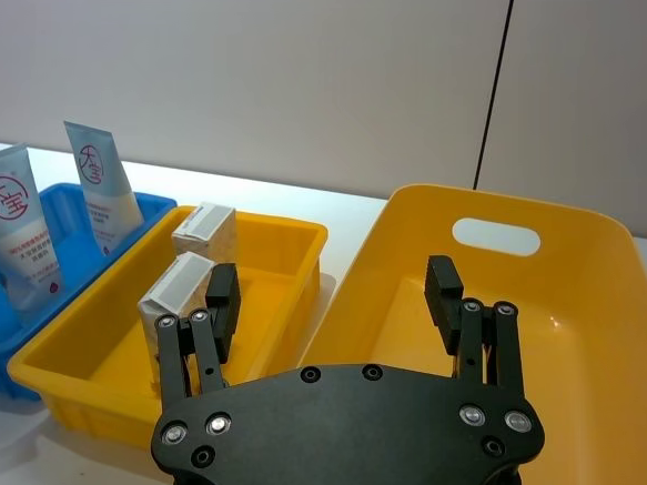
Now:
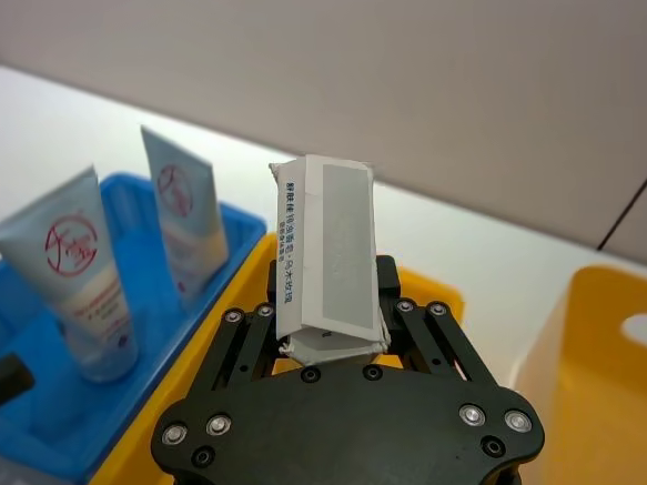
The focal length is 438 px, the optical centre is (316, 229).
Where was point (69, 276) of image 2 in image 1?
[3, 219]
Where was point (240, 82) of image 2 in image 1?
[168, 120]
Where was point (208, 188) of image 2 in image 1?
[113, 153]
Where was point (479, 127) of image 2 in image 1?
[352, 123]
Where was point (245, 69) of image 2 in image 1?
[170, 108]
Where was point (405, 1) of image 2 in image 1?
[276, 35]
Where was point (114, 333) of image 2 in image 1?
[45, 277]
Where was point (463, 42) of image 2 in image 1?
[323, 59]
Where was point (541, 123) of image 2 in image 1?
[393, 112]
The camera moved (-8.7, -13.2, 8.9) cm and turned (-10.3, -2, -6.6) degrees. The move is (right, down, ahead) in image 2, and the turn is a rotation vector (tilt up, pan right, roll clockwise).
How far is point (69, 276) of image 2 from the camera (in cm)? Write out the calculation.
In image 1: (3, 219)
Lens distortion: small
With the camera's turn undone = (3, 219) rotated by (10.3, 2, 6.6) degrees = (25, 105)
Shift in y = 105 - 276 = -171 px
Pixels from centre = 105 - 229 = -124 px
Depth = (focal length * move down - pixels from centre * move ahead) / shift = (438 * (-13.2) - (-124) * 8.9) / (-171) = (-5781.6 - (-1103.6)) / (-171) = -4678 / (-171) = 27.4 cm
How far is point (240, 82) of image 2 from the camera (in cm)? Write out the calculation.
In image 1: (168, 120)
Lens distortion: small
With the camera's turn undone = (168, 120) rotated by (10.3, 2, 6.6) degrees = (194, 17)
Shift in y = 17 - 82 = -65 px
Pixels from centre = 17 - 229 = -212 px
Depth = (focal length * move down - pixels from centre * move ahead) / shift = (438 * (-13.2) - (-212) * 8.9) / (-65) = (-5781.6 - (-1886.8)) / (-65) = -3894.8 / (-65) = 59.9 cm
